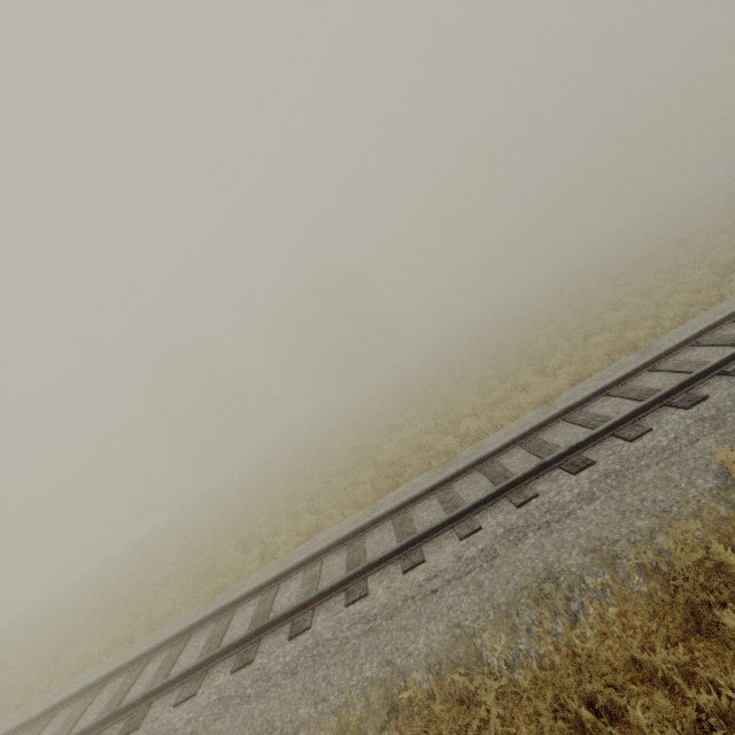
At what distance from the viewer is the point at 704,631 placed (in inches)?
142

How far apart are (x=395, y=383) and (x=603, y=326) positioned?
699 inches

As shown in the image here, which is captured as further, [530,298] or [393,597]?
[530,298]

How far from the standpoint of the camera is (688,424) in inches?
227

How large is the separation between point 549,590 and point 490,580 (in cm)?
81

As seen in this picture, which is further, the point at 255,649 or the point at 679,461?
the point at 255,649

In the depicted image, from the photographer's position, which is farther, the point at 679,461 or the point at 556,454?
the point at 556,454

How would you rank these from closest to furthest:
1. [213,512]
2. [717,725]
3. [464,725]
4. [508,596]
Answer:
[717,725]
[464,725]
[508,596]
[213,512]

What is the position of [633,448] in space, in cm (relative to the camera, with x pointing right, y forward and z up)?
(426, 589, -130)

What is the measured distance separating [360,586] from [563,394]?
7120 mm

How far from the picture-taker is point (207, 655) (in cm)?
648

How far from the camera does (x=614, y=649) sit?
3.95 meters

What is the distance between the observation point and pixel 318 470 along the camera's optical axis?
56.7 ft

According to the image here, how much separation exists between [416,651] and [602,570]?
2530 millimetres

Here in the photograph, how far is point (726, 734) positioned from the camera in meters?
2.98

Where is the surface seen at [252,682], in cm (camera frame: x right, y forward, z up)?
(-177, 564, -484)

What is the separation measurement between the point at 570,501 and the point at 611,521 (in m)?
0.71

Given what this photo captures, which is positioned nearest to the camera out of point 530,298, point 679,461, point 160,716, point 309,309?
point 679,461

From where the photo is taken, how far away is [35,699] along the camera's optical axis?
9984 mm
